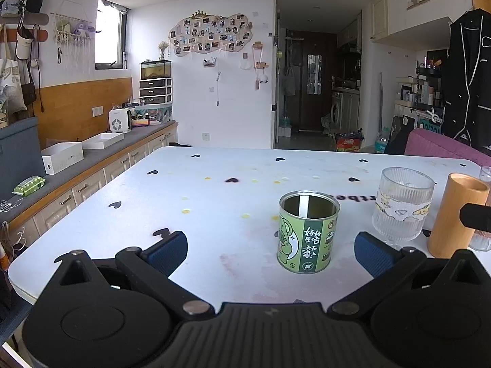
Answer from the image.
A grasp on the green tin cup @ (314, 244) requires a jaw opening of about 6.5cm.
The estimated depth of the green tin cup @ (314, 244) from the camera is 27.7cm.
